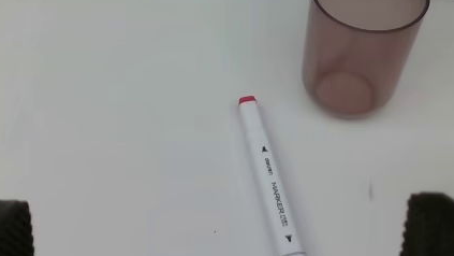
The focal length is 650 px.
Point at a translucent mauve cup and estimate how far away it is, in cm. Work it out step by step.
Pixel: (369, 3)
Opposite edges: (309, 14), (408, 54)
Size in the image = √((408 - 309)² + (54 - 14)²) = 107 px
Actual size ≈ 5.8 cm
Distance from the camera = focal length × actual size / size in the image = 650 × 5.8 / 107 = 35.2 cm
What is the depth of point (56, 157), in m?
0.393
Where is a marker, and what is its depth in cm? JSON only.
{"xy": [291, 254], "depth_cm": 33.7}
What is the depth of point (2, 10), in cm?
47.5
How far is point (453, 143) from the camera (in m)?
0.393
